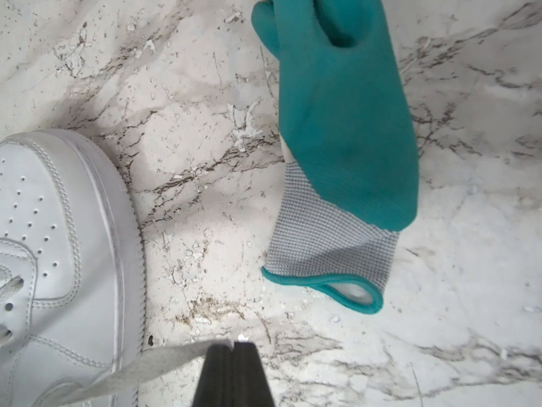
The direct distance between the glove seen at x=339, y=103 and point x=105, y=109 works out to 6.4 in.
The straight-line distance between point x=45, y=357 and point x=272, y=296 is 5.2 in.
distance from point x=444, y=328 to point x=91, y=344 is roughly 7.8 in
From point x=508, y=322 to point x=525, y=268 it is 1.1 in.
